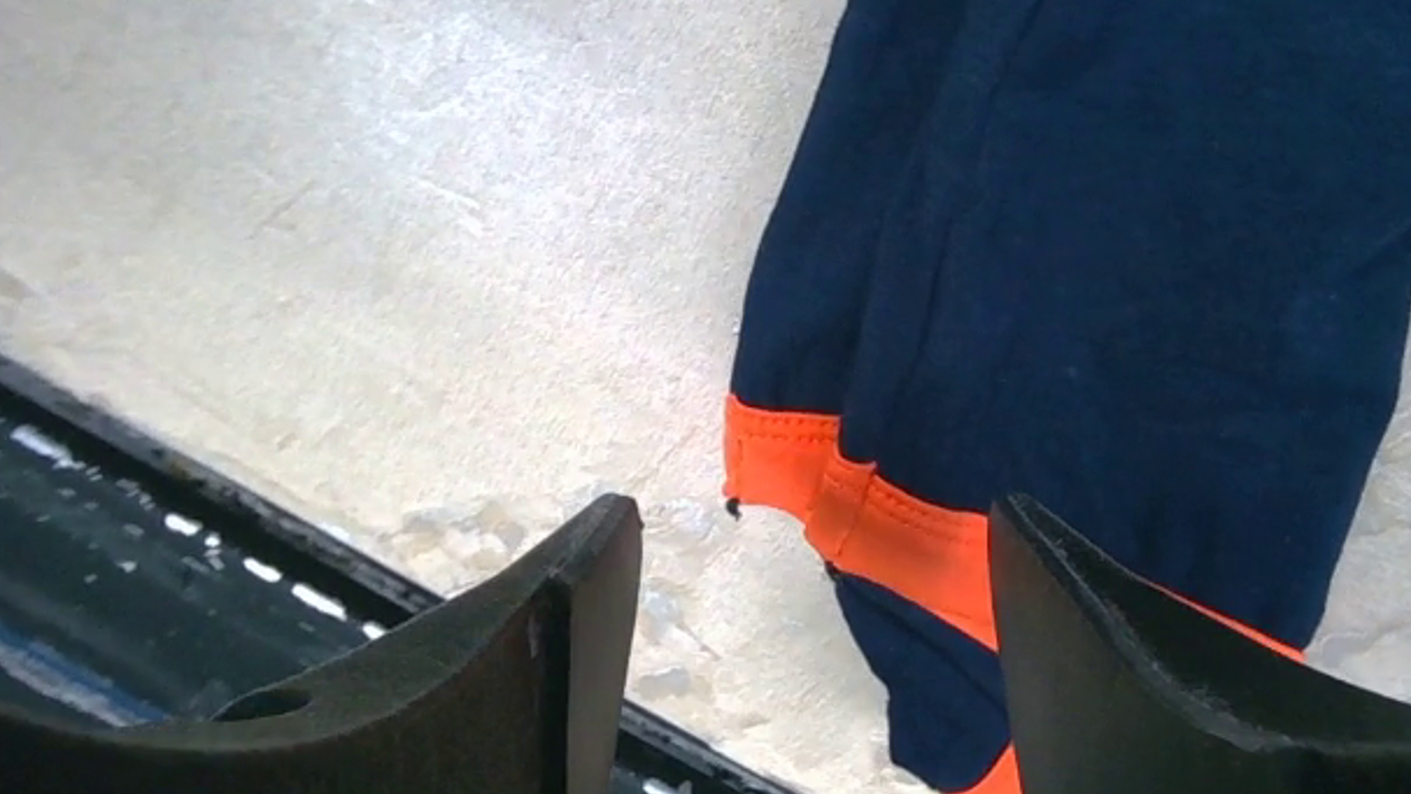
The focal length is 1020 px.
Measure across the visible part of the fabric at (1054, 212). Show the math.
True size ≈ 10.4 cm
Endpoints: (814, 110), (1401, 360)
Size in the image = √((1401 − 814)² + (360 − 110)²) = 638 px
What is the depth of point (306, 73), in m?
0.188
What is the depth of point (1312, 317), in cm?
15.9
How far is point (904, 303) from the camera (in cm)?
16.2
